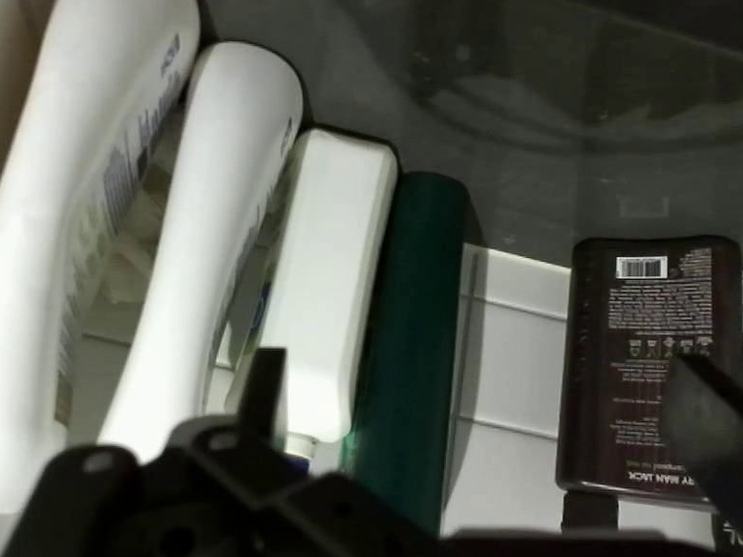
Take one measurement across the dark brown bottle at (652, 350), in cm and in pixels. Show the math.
True span ≈ 13.4 cm
Edges: (640, 498), (662, 239)
Span in pixels = √((662 − 640)² + (498 − 239)²) = 260 px
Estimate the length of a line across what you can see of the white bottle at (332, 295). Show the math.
True span ≈ 4.4 cm
Edges: (270, 284), (369, 303)
Span in pixels = √((369 − 270)² + (303 − 284)²) = 101 px
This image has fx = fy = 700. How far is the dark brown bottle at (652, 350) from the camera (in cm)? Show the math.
Depth = focal length × true span / span in pixels = 700 × 13.4 / 260 = 36.1 cm
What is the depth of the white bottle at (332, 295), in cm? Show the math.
Depth = focal length × true span / span in pixels = 700 × 4.4 / 101 = 30.5 cm
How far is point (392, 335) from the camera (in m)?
0.32
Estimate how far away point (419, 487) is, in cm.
30.8
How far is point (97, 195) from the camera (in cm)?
23.5
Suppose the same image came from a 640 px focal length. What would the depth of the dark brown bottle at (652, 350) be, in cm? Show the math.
Depth = focal length × true span / span in pixels = 640 × 13.4 / 260 = 33.0 cm
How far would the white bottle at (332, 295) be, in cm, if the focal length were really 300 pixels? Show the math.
Depth = focal length × true span / span in pixels = 300 × 4.4 / 101 = 13.1 cm
